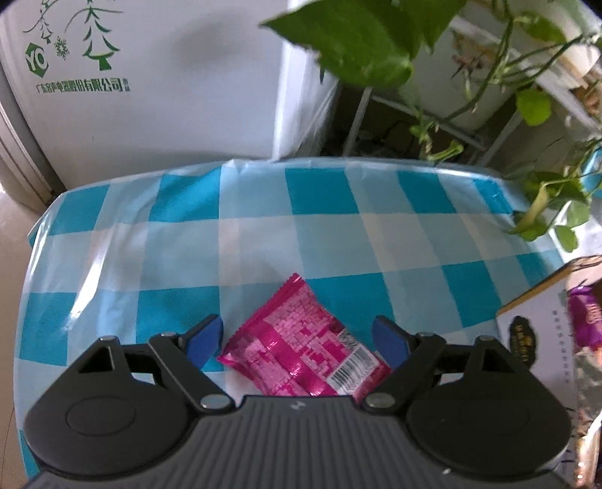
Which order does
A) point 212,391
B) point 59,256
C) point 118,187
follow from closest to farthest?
1. point 212,391
2. point 59,256
3. point 118,187

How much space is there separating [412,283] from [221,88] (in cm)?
20.8

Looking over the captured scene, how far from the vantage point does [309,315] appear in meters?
0.159

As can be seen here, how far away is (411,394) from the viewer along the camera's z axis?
0.199ft

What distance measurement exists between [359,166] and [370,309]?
0.472ft

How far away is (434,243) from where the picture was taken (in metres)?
0.219

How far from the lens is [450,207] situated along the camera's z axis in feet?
0.816

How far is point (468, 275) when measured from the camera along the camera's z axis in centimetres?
20.6

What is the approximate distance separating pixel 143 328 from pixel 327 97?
37.2cm

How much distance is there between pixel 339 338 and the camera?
6.07 inches

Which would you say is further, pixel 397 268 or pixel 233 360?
pixel 397 268

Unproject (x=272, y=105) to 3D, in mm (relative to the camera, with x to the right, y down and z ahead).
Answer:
(-19, -110, 189)

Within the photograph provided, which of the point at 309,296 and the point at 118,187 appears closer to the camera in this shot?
the point at 309,296

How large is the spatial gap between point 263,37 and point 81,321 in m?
0.223

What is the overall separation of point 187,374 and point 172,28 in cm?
22.0

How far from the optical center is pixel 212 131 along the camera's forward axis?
22.5 centimetres

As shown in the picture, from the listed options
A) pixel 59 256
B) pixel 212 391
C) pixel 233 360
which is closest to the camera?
pixel 212 391

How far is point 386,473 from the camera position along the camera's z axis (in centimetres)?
3.7

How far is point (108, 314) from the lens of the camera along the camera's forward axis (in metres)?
0.152

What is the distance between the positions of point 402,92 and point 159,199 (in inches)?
16.94

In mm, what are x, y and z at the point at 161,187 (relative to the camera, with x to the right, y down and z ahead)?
(-115, -55, 212)

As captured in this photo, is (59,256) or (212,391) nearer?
(212,391)

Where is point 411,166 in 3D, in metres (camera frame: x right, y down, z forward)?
(0.118, -0.090, 0.266)
